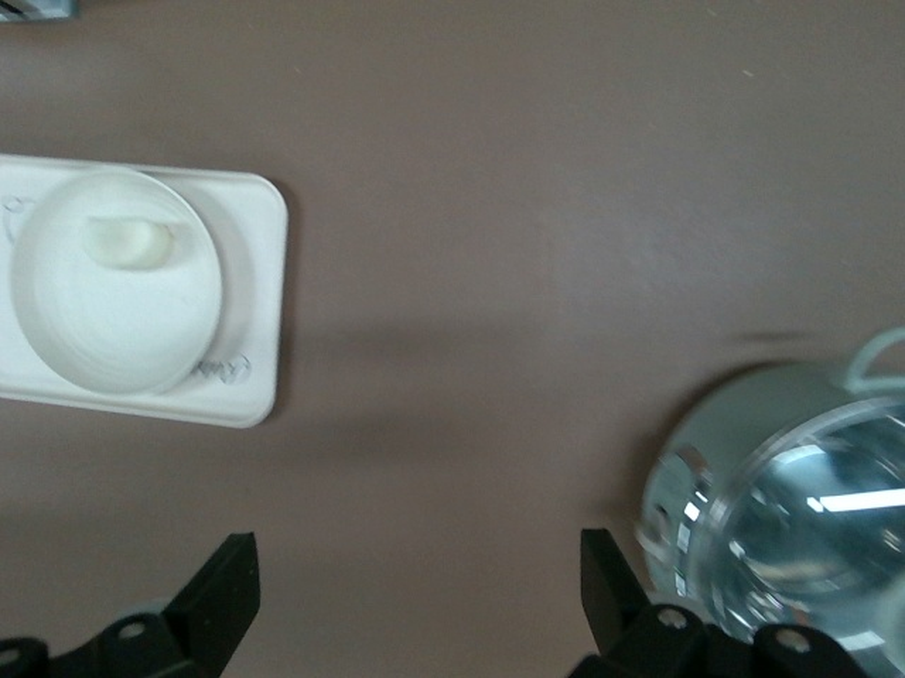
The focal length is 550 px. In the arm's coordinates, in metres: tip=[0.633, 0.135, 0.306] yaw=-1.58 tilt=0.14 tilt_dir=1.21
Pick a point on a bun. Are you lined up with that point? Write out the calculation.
Bun: pixel (127, 240)
Spot straight below the gripper: (487, 386)
Offset right in the image ≈ -0.306 m
Offset up in the image ≈ 0.130 m
Image right, in the arm's axes = (cos(yaw), sin(yaw)) = (cos(-1.58), sin(-1.58)) = (-0.009, -1.000)
Image up, in the arm's axes = (-sin(yaw), cos(yaw)) = (1.000, -0.009)
Move = offset right × image right + offset up × image up = -0.306 × (-0.009, -1.000) + 0.130 × (1.000, -0.009) = (0.133, 0.305) m
Goal = tip + move = (0.633, 0.135) + (0.133, 0.305) = (0.766, 0.440) m
Length of the move = √(0.133² + 0.305²) = 0.333 m
Lined up (within 0.02 m)? 0.333 ≥ 0.02, so no
